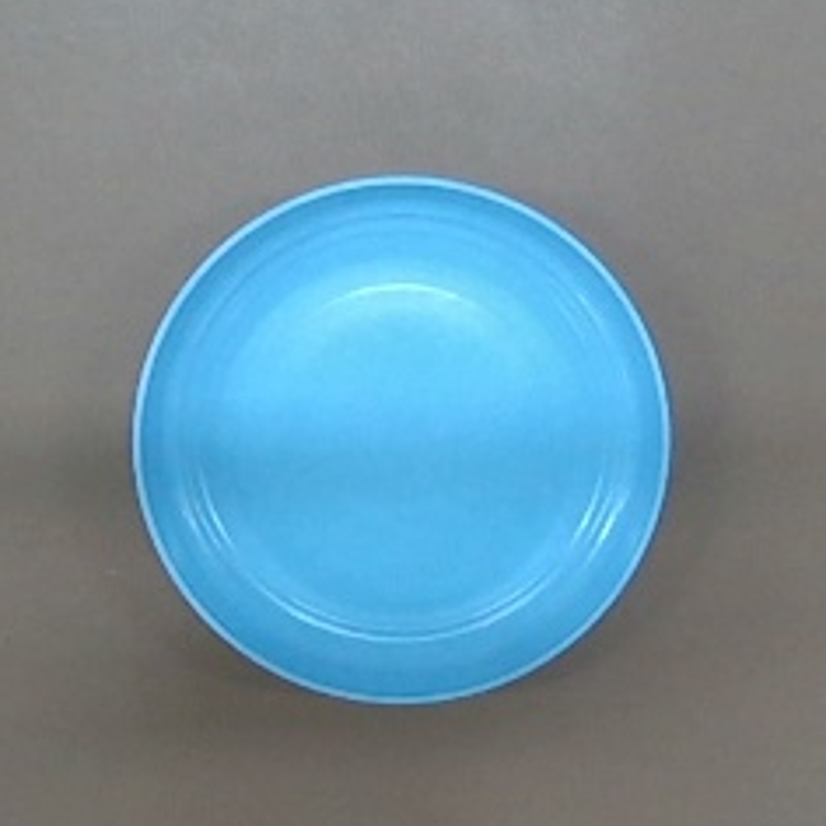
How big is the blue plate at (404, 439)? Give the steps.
Physical size: about 19.7 cm
Edges: (214, 627), (588, 253)
Size in the image = sqrt((588 - 214)^2 + (627 - 253)^2) = 529 px
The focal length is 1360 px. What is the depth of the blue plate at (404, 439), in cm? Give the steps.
Depth = focal length * physical size / size in the image = 1360 * 19.7 / 529 = 50.6 cm
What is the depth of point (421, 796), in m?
0.55
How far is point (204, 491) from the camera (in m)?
0.51
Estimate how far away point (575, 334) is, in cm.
50.8
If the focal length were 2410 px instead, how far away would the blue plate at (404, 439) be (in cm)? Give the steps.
Depth = focal length * physical size / size in the image = 2410 * 19.7 / 529 = 89.7 cm
